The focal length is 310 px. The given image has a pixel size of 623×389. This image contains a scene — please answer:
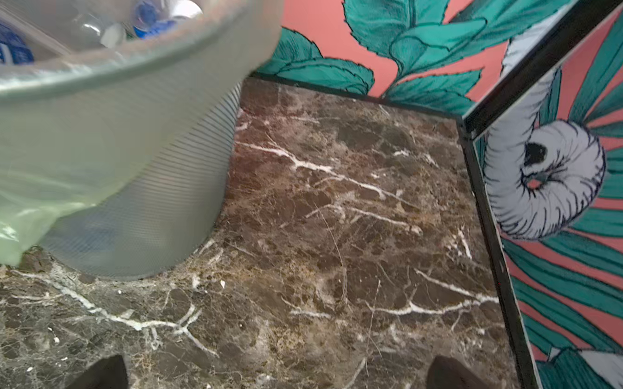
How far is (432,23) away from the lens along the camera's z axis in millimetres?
492

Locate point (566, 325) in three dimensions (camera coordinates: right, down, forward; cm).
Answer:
(31.5, 15.5, 43.4)

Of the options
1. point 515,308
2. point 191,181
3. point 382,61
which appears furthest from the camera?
point 382,61

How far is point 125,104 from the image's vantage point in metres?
0.108

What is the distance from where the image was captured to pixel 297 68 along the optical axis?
0.549 m

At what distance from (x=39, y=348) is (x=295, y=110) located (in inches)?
16.65

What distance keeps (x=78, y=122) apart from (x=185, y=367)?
0.278m

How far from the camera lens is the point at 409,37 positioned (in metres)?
0.510

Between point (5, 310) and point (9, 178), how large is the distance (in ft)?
0.901

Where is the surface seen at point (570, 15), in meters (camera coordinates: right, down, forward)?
(0.346, -0.228, 0.474)

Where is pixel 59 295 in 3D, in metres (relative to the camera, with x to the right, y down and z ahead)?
(-0.264, 0.099, 0.294)

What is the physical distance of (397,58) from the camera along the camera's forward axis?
0.539 m

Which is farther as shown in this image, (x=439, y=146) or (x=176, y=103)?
(x=439, y=146)

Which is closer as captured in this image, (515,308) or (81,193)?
(81,193)

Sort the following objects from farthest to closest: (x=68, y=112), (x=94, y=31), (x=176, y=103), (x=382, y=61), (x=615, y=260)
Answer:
(x=382, y=61) > (x=615, y=260) > (x=94, y=31) > (x=176, y=103) > (x=68, y=112)

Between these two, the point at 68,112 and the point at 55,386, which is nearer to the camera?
the point at 68,112

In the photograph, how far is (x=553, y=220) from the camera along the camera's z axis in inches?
18.69

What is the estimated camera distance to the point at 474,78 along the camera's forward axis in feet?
1.874

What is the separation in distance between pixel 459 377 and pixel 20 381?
371 millimetres

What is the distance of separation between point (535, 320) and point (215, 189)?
1.538 ft

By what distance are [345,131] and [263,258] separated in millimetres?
240

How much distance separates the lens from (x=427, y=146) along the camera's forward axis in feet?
1.774

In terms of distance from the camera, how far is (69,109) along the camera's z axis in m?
0.096
